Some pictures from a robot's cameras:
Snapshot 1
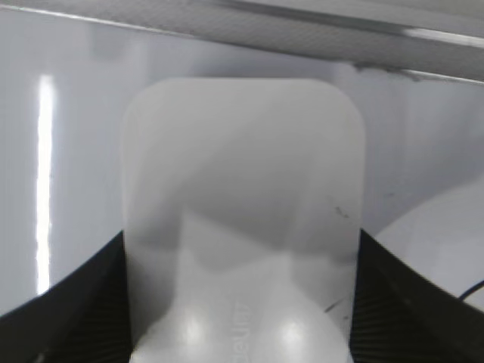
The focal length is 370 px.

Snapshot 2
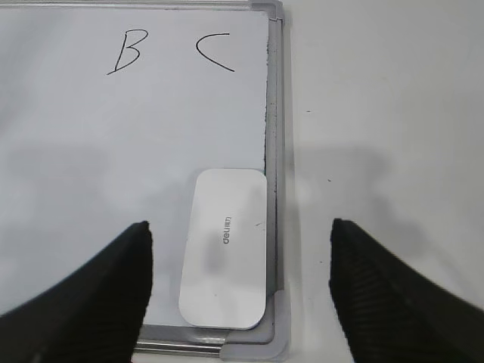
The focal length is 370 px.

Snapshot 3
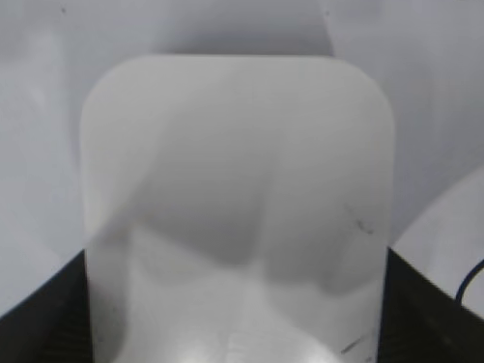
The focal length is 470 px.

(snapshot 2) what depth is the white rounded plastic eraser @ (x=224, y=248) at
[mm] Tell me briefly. It's about 280 mm away.
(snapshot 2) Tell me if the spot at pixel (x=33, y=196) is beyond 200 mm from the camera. Yep.
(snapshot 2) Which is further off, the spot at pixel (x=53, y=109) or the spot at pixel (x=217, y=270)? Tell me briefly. The spot at pixel (x=53, y=109) is further away.
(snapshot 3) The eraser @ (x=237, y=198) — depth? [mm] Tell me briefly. Approximately 92 mm.
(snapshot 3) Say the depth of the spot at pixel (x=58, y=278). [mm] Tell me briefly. Roughly 96 mm.
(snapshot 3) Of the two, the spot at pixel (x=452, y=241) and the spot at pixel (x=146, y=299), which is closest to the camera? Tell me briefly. It's the spot at pixel (x=146, y=299).
